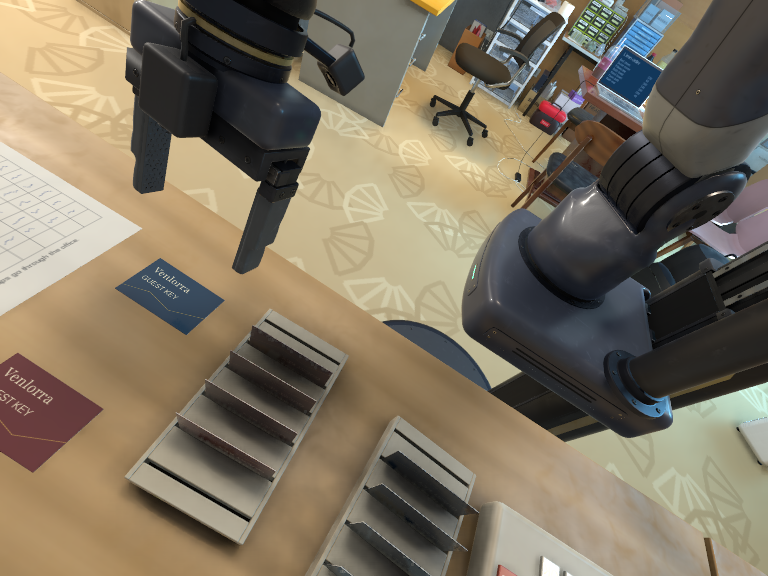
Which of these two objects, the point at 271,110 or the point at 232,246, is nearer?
the point at 271,110

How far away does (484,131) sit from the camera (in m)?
2.92

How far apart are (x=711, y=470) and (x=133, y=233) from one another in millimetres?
2469

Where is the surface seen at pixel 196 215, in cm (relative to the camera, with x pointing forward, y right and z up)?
(42.9, -23.5, 9.1)

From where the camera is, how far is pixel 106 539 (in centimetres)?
24.4

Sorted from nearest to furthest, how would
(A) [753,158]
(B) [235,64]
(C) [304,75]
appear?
(B) [235,64] < (C) [304,75] < (A) [753,158]

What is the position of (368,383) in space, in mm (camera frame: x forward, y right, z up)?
(387, -17, -108)

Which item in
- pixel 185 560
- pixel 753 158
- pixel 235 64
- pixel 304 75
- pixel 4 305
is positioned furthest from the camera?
pixel 753 158

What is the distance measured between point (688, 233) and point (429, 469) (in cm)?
276.1

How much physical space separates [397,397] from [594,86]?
263.5 centimetres

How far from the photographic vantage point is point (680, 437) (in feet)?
5.66

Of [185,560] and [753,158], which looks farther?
[753,158]

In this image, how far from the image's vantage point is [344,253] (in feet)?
5.19

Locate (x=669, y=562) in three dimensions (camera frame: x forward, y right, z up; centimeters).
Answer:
(40.0, 33.3, -32.0)

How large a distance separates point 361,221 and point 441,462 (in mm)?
1510

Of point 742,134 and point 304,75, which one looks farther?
point 304,75

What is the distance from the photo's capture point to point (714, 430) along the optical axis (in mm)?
1857

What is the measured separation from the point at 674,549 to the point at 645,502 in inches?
2.01

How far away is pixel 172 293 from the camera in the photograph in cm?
36.1

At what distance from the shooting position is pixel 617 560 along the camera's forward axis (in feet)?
1.24

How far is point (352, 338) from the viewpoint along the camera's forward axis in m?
0.41

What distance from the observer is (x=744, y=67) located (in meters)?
0.27

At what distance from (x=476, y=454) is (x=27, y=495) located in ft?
1.27
